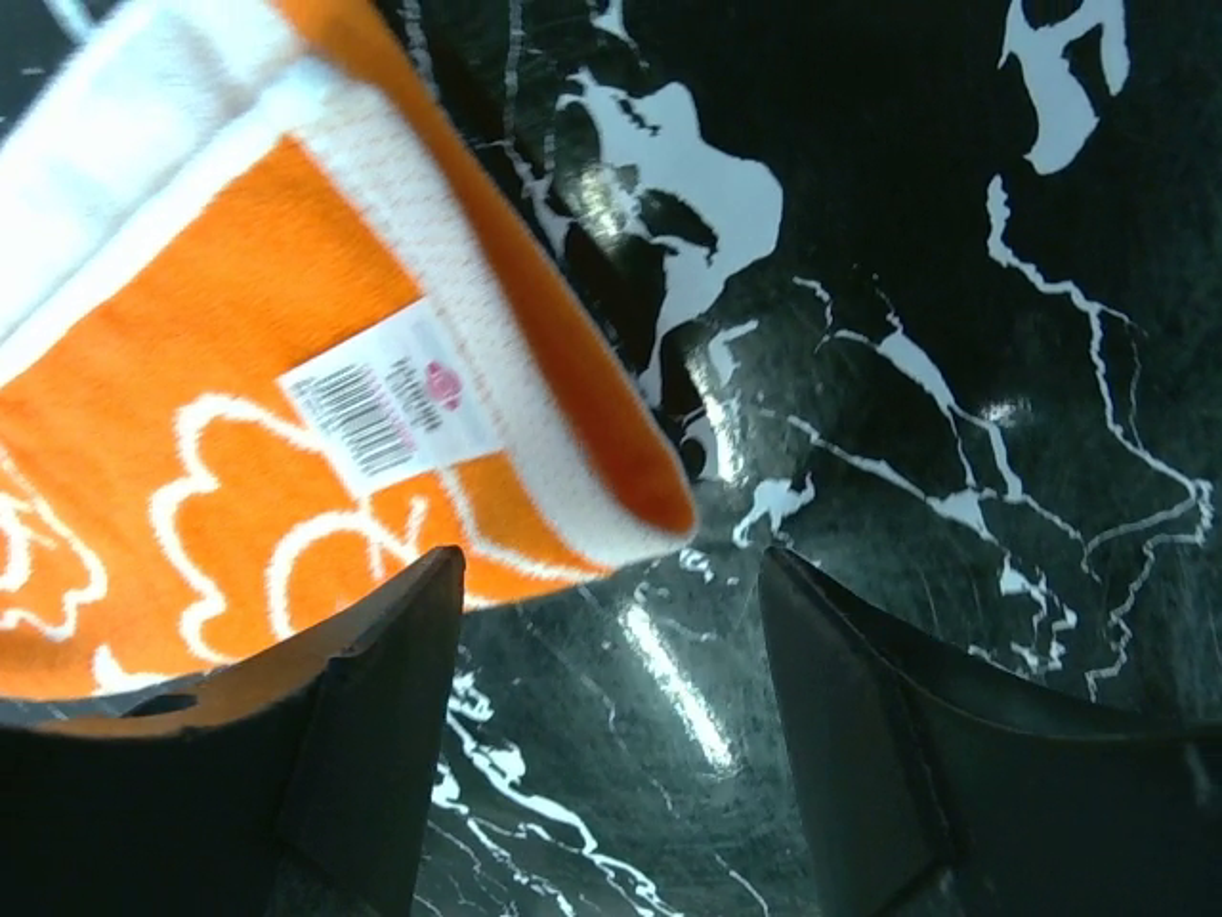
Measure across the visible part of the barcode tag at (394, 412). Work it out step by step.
Real size ≈ 3.0 cm
Endpoints: (353, 338), (426, 470)
Size in the image = √((426 − 353)² + (470 − 338)²) = 151 px
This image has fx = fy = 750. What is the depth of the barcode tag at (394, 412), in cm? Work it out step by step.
Distance from the camera = focal length × real size ÷ size in the image = 750 × 3.0 ÷ 151 = 14.9 cm
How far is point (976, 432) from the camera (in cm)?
12.7
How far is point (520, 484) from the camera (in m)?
0.140
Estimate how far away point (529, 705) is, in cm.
22.4
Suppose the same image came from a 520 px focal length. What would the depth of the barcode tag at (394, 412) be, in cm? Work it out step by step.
Distance from the camera = focal length × real size ÷ size in the image = 520 × 3.0 ÷ 151 = 10.3 cm
